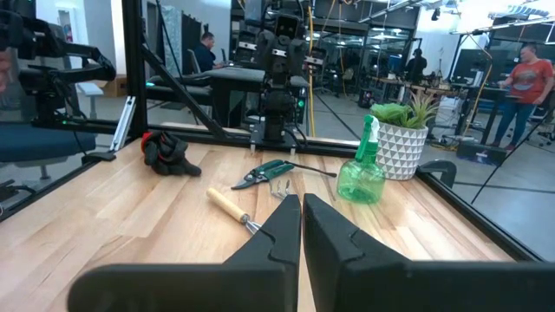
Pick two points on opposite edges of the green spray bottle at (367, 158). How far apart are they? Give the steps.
Physical size ≈ 15.7 cm
Edge pixels: (356, 202), (377, 119)
Size in pixels = √((377 - 356)² + (202 - 119)²) = 86 px
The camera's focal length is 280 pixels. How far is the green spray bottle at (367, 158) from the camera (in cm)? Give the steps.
Depth = focal length · physical size / size in pixels = 280 · 15.7 / 86 = 51.1 cm
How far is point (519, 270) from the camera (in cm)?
3.4
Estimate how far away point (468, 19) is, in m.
4.67
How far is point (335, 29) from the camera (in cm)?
529.5
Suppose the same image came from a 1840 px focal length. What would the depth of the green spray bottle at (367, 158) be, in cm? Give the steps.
Depth = focal length · physical size / size in pixels = 1840 · 15.7 / 86 = 335.9 cm
